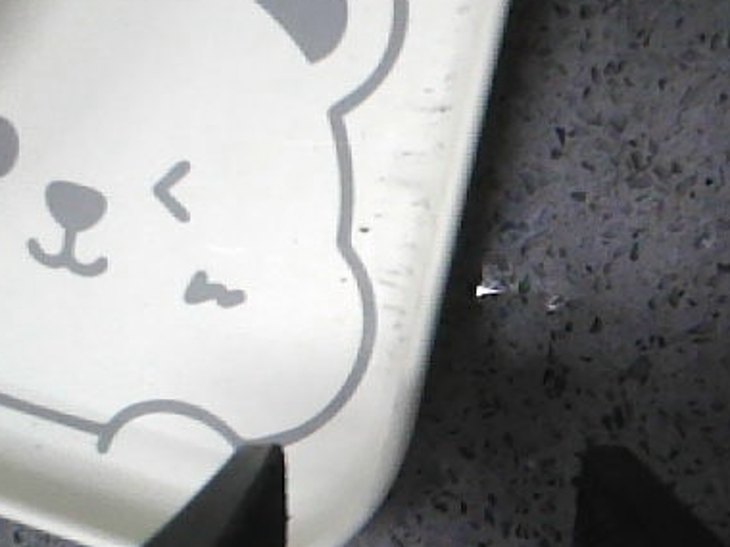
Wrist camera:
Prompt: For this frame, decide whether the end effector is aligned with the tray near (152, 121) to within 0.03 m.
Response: no

